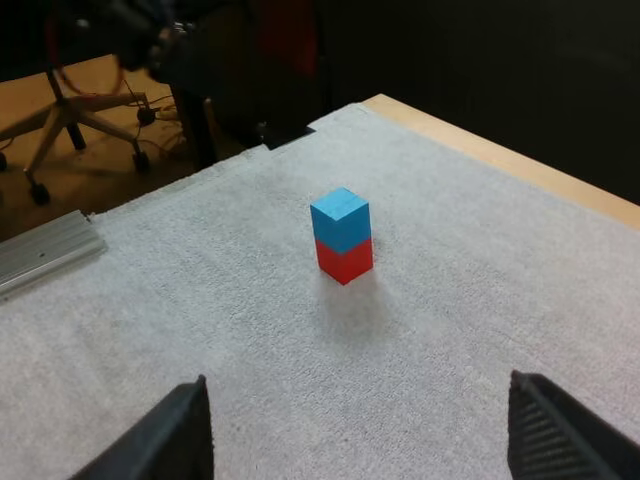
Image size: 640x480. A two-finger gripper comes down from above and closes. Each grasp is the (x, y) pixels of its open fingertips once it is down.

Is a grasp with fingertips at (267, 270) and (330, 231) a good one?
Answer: No

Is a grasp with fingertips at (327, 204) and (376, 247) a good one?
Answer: Yes

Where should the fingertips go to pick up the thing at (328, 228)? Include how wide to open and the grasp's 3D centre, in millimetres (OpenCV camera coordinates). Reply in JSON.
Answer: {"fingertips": [[312, 248], [372, 212]], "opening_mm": 76, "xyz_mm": [15, -19, 574]}

